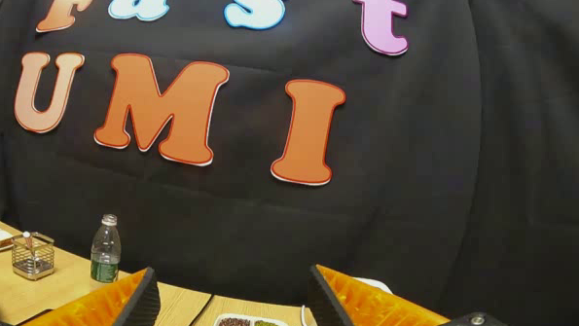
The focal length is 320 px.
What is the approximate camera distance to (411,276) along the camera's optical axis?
2.392 feet

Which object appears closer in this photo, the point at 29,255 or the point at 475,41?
the point at 29,255

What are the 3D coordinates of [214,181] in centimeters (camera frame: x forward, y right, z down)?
(68.6, -16.7, 4.9)

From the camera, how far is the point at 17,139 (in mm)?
640

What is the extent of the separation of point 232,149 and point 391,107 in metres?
0.398

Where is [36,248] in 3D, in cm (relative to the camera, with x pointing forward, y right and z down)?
(47.9, -52.1, 22.9)

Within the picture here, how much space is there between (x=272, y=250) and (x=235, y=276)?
0.119m

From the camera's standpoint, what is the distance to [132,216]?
0.678m

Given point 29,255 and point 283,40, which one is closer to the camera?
point 29,255

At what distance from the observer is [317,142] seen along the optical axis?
2.292 ft

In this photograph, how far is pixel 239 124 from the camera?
68.5cm

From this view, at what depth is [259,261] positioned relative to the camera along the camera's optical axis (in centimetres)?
70.2

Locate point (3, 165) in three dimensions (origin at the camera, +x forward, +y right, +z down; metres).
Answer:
(0.638, -0.840, 0.036)

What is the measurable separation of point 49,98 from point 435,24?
1119 millimetres

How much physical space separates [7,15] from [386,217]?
1.384 meters

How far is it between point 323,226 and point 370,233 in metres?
0.120

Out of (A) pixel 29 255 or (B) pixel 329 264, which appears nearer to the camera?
(A) pixel 29 255

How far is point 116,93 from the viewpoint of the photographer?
65.5cm

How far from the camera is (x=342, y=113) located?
2.322ft

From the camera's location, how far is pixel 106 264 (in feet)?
1.662

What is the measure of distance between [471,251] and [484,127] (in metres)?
0.374
